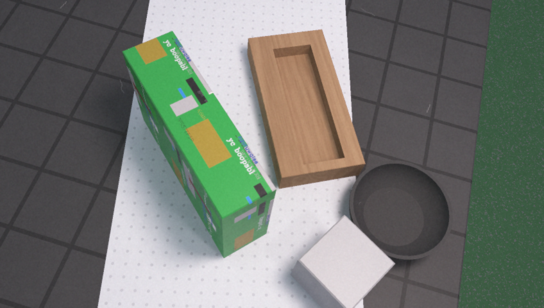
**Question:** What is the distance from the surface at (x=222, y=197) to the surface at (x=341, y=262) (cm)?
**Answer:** 10.6

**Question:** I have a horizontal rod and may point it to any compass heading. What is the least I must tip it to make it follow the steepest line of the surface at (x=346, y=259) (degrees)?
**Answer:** 0

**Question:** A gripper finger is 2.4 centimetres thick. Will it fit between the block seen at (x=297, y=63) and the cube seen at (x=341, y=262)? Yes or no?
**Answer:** Yes.

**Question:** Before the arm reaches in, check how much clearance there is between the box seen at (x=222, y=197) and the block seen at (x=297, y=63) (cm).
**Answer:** 3.1

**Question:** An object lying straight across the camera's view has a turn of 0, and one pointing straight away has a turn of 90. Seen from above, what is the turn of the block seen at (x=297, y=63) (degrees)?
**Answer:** 78

